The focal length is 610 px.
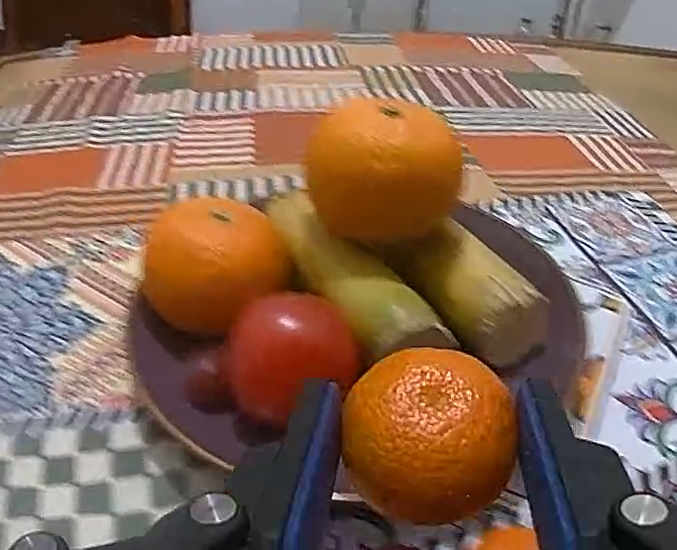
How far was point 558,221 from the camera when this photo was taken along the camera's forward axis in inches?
14.15

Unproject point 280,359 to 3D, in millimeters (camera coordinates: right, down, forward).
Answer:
(-20, 28, 199)

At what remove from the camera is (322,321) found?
21.0 cm

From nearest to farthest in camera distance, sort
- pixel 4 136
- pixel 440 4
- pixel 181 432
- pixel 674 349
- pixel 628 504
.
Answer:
1. pixel 628 504
2. pixel 181 432
3. pixel 674 349
4. pixel 4 136
5. pixel 440 4

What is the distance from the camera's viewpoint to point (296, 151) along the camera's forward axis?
83.1cm

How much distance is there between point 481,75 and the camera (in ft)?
3.650

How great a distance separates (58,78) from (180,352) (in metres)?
1.019

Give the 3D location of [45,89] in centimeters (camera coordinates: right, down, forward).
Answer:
(-56.0, -33.1, 101.0)

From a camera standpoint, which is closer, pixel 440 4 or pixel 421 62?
pixel 421 62

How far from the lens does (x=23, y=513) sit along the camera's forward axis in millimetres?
194

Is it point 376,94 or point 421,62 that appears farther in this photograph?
point 421,62

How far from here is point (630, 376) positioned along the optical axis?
0.835 ft

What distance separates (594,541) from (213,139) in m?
0.838

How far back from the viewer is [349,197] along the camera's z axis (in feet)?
0.757

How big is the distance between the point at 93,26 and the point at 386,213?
272.3 centimetres

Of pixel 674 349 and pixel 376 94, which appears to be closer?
pixel 674 349

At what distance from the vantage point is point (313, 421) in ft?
0.344

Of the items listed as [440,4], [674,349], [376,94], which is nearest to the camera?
[674,349]

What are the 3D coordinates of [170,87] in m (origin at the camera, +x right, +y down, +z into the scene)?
(-0.302, -0.322, 1.011)

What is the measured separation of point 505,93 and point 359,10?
838mm

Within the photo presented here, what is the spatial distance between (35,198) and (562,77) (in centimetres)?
101.6

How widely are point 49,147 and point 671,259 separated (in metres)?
0.835

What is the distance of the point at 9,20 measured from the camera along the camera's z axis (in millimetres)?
2350
